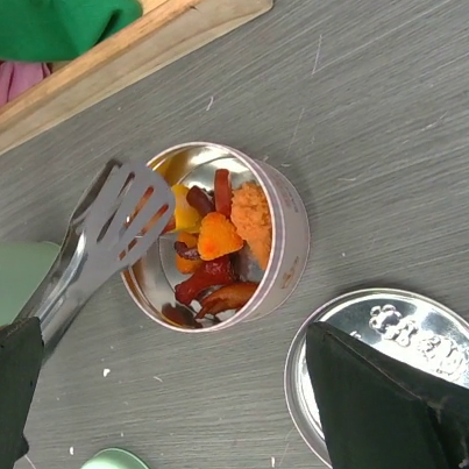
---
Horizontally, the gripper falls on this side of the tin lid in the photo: left
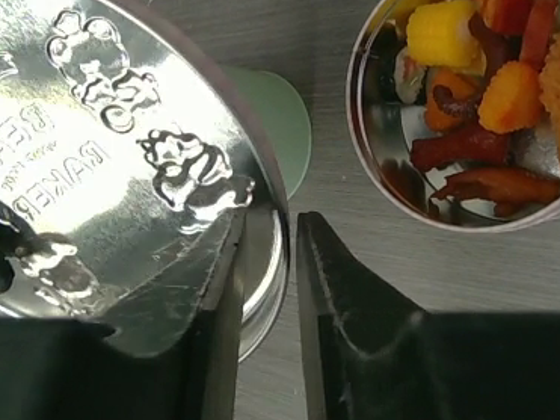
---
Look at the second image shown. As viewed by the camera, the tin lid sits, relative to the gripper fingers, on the left.
